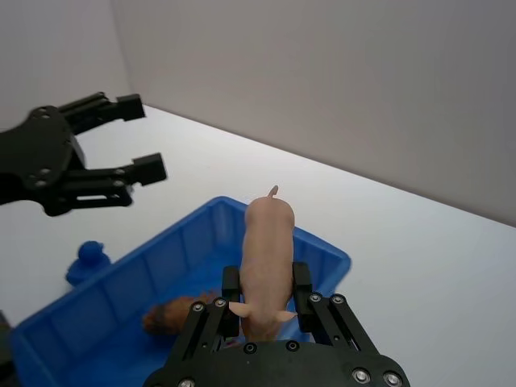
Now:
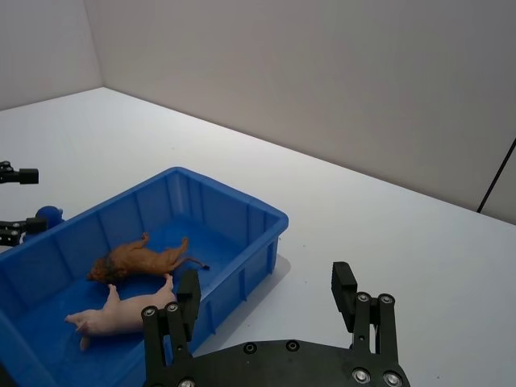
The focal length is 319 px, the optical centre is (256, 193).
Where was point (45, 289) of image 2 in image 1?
[92, 336]
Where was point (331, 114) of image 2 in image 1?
[377, 130]
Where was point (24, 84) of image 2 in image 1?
[55, 101]
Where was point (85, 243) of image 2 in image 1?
[131, 284]
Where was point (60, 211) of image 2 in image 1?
[101, 245]
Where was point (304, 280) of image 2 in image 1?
[365, 323]
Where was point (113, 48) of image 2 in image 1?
[141, 62]
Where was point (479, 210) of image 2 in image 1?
out of view
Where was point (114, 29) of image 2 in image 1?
[143, 43]
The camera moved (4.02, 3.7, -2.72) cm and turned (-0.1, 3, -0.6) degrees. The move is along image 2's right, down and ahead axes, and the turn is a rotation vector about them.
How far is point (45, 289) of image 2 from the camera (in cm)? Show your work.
In image 1: (92, 336)
Lens distortion: small
Without the rotation = (92, 336) rotated by (0.1, -3, 0.6) degrees = (69, 338)
Parallax in y = 338 - 289 = 49 px
Pixels from centre = 338 - 193 = 145 px
Depth = (focal length · move down - pixels from centre · move ahead) / parallax = (319 · 3.7 - 145 · (-2.72)) / 49 = (1180.3 - (-394.4)) / 49 = 1574.7 / 49 = 32.1 cm
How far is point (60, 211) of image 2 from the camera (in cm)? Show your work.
In image 1: (101, 245)
Lens distortion: small
Without the rotation = (101, 245) rotated by (0.1, -3, 0.6) degrees = (79, 244)
Parallax in y = 244 - 211 = 33 px
Pixels from centre = 244 - 193 = 51 px
Depth = (focal length · move down - pixels from centre · move ahead) / parallax = (319 · 3.7 - 51 · (-2.72)) / 33 = (1180.3 - (-138.72)) / 33 = 1319.02 / 33 = 40.0 cm
